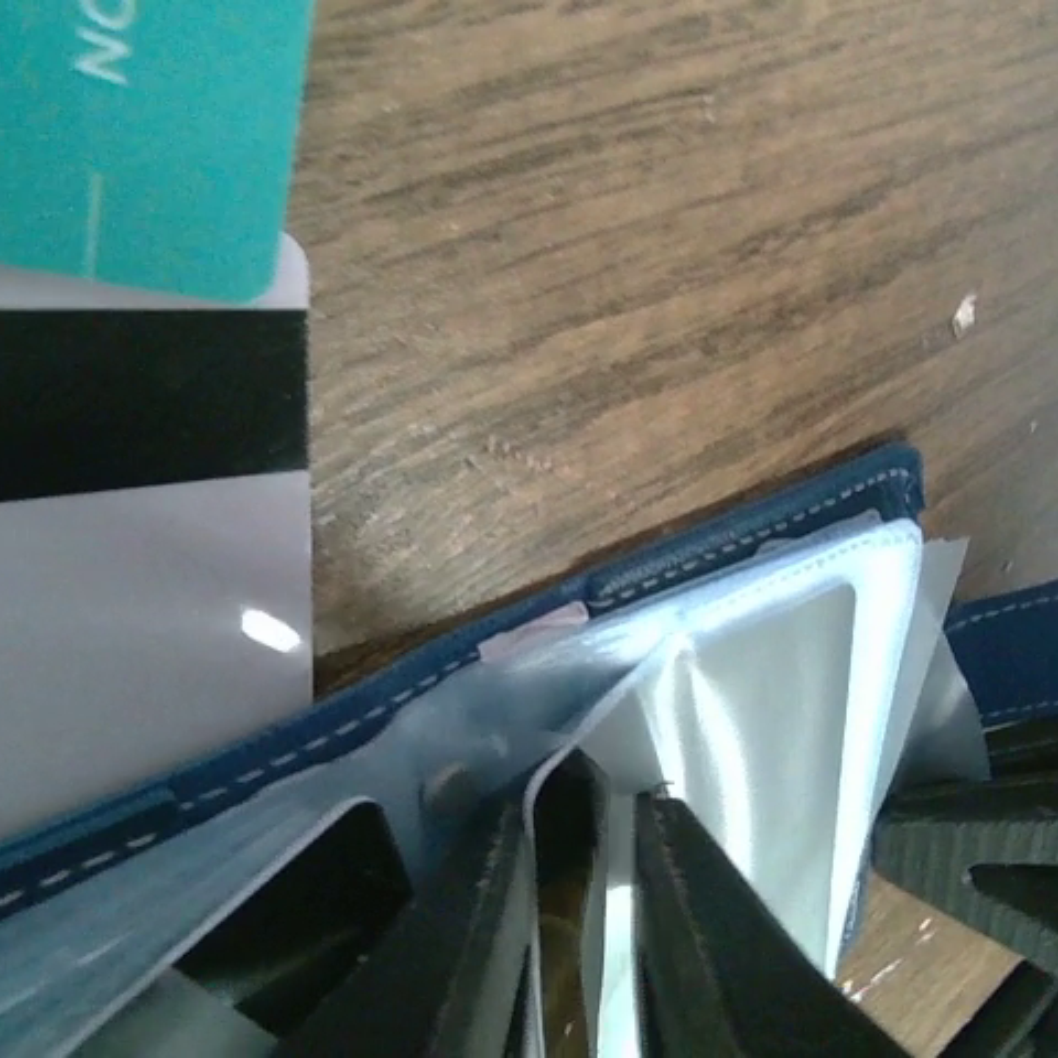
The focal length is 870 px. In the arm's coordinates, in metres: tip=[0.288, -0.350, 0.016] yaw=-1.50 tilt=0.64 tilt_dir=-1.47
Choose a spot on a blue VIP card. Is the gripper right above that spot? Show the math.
Blue VIP card: pixel (76, 137)
Where the gripper would land: (583, 851)
Offset right in the picture ≈ -0.034 m
Offset up in the picture ≈ 0.072 m
Picture right, in the arm's axes = (cos(yaw), sin(yaw)) = (cos(-1.50), sin(-1.50)) = (0.071, -0.997)
Picture up, in the arm's axes = (-sin(yaw), cos(yaw)) = (0.997, 0.071)
Move = offset right · picture right + offset up · picture up = -0.034 · (0.071, -0.997) + 0.072 · (0.997, 0.071) = (0.069, 0.039) m
Goal = tip + move = (0.288, -0.350) + (0.069, 0.039) = (0.357, -0.311) m
Length of the move = √(0.069² + 0.039²) = 0.079 m
Lined up (within 0.02 m)? 0.079 ≥ 0.02, so no
